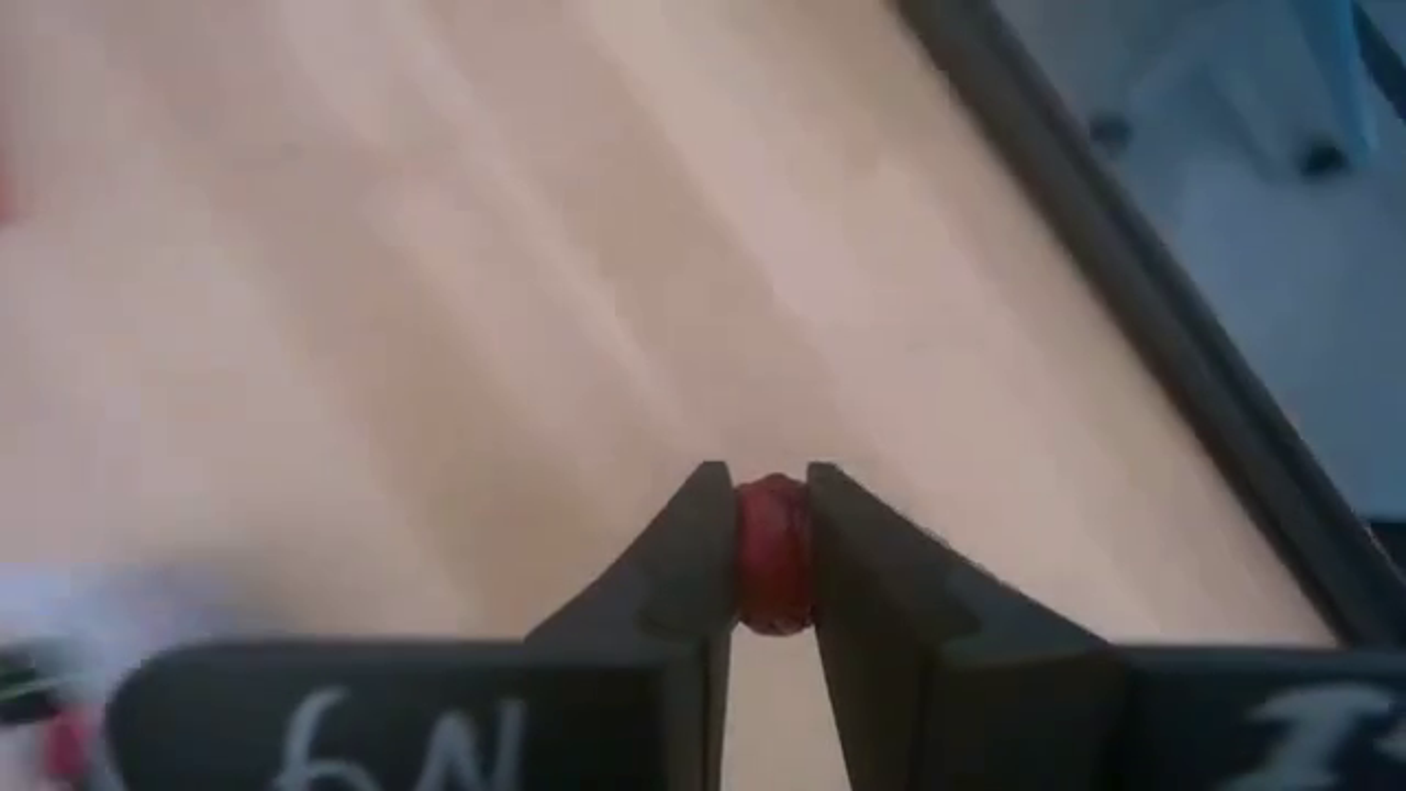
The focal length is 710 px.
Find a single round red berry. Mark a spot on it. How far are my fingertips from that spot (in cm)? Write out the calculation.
Where the fingertips would meet: pixel (774, 520), depth: about 10.9 cm
Single round red berry: pixel (767, 548), depth: about 9.3 cm
Forward = object depth - fingertip depth = 9.3 - 10.9 = -1.6 cm
Right of the fingertips: about -0.2 cm
Down from the fingertips: about 0.1 cm
Straight-line distance = sqrt(forward^2 + right^2 + down^2) = sqrt((-1.6)^2 + (-0.2)^2 + 0.1^2) = 1.6 cm
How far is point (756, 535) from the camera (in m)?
0.094
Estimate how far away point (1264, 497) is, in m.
0.255
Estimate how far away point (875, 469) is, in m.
0.252
